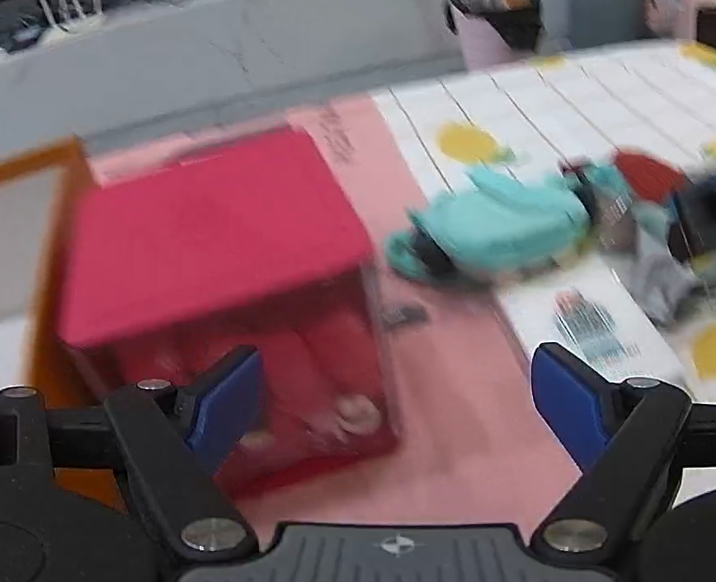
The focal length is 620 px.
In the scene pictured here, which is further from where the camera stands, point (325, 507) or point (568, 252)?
point (568, 252)

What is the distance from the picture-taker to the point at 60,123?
158.2 cm

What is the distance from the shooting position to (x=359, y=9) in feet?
5.15

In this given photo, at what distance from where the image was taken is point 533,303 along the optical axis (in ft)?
1.03

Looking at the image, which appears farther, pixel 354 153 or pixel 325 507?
pixel 354 153

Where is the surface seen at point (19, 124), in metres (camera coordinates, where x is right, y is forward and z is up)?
(-0.991, 1.551, 0.450)

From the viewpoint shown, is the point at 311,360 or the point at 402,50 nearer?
the point at 311,360

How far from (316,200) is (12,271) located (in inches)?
9.91

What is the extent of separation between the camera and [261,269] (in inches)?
8.26

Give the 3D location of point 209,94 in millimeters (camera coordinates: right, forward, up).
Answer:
(-423, 1632, 540)

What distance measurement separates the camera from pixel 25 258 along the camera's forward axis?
1.196ft

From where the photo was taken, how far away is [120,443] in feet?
0.28

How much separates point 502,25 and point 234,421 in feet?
4.61

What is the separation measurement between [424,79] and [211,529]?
5.412 feet

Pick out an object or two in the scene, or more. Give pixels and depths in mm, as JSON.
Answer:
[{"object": "teal bag", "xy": [493, 220], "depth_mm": 340}]

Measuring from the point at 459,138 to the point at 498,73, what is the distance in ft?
0.42

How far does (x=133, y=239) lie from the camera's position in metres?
0.24

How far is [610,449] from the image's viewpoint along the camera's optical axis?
79 mm
